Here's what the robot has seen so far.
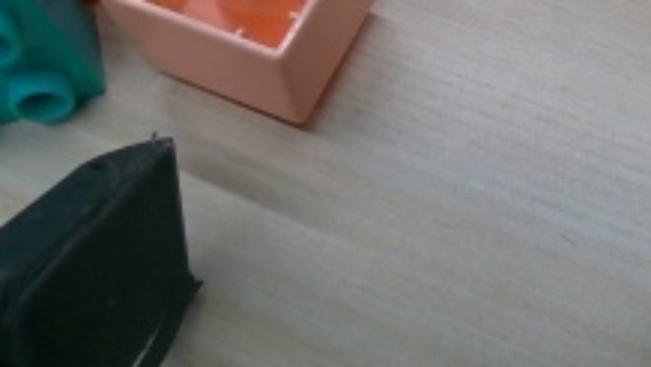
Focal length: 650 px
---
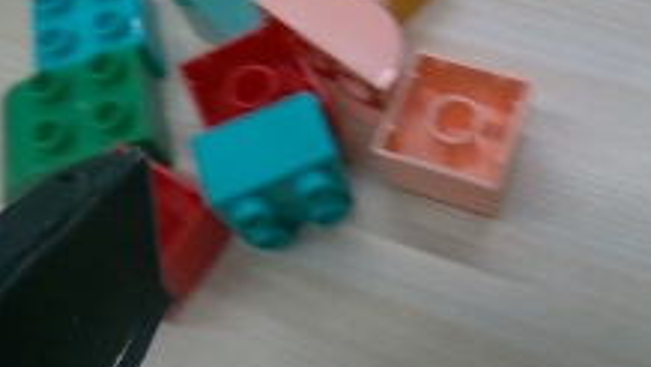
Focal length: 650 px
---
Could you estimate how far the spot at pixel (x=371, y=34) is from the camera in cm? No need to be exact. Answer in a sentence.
Its depth is about 16cm.
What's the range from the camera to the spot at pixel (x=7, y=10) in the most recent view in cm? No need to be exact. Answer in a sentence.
It's about 23cm away.
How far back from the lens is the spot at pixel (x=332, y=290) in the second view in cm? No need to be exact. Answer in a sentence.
It's 17cm away.
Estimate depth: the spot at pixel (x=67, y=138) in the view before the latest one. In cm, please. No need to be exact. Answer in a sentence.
It's about 12cm away.
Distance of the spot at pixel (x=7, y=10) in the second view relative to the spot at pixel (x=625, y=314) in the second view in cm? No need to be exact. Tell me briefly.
About 22cm apart.
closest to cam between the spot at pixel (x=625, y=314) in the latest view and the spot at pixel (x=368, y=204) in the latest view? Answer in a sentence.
The spot at pixel (x=625, y=314) in the latest view is nearer the lens.
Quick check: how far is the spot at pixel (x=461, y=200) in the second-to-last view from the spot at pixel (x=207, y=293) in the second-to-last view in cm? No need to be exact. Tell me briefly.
Looks like 4cm.
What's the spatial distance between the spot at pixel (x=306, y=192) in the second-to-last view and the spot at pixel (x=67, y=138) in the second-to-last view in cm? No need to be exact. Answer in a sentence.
I'd say 4cm.
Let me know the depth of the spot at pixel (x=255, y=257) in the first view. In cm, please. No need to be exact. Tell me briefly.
10cm.
